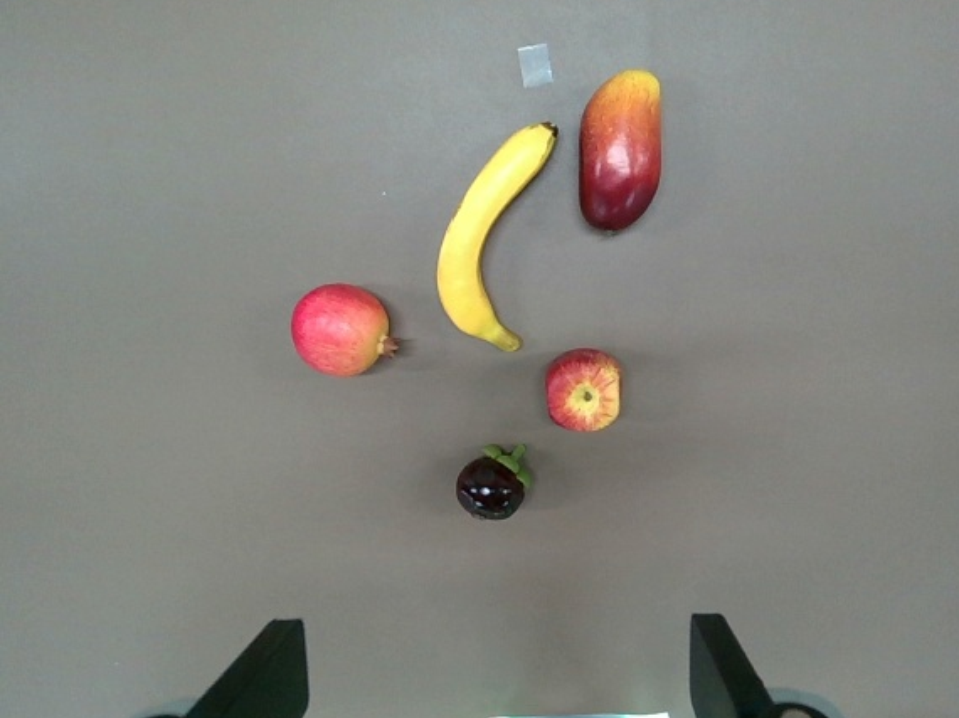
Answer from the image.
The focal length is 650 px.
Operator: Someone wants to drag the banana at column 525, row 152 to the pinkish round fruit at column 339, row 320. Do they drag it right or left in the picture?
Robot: left
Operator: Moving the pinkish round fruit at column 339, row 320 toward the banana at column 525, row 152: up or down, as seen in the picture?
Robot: up
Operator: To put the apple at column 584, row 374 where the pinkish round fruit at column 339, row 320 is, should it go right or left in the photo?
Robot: left
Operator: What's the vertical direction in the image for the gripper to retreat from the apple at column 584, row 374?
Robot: down
